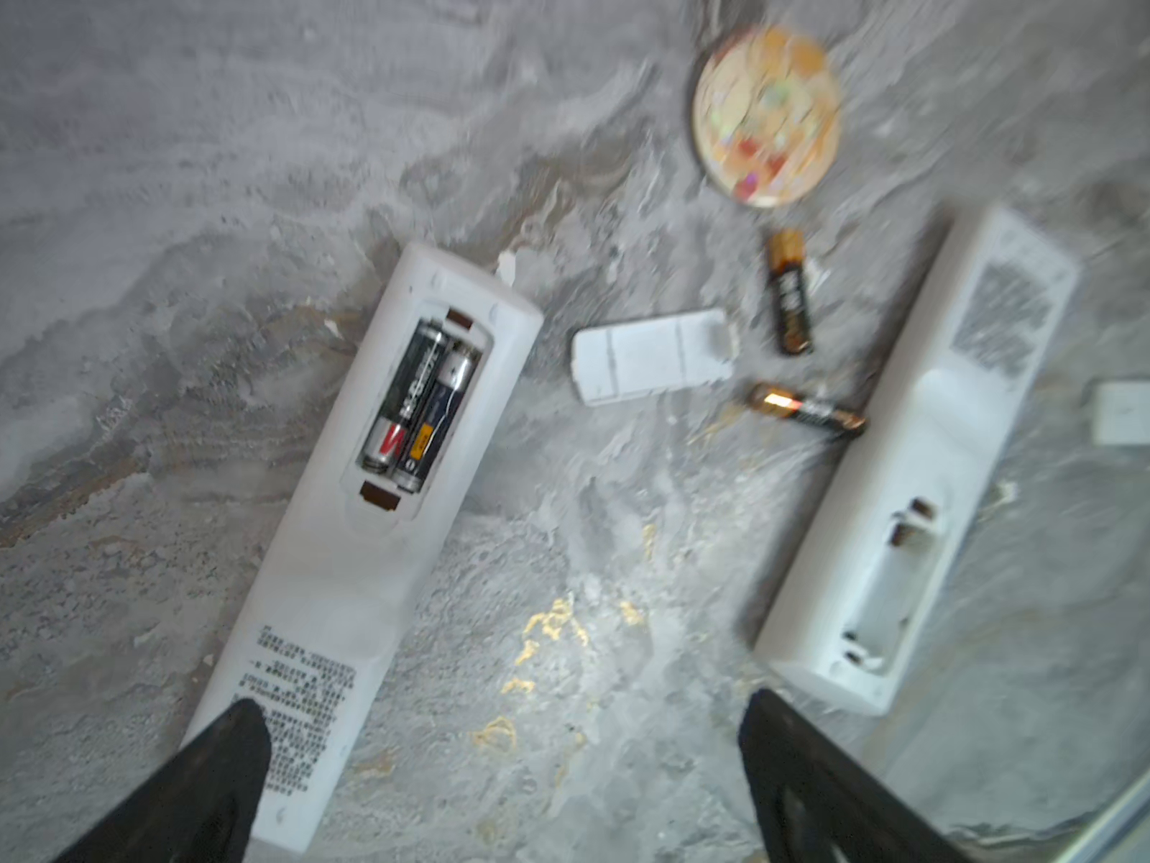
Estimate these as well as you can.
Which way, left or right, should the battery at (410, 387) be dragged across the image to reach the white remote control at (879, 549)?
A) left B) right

B) right

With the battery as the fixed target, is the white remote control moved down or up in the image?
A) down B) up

B) up

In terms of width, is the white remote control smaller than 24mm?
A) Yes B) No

B) No

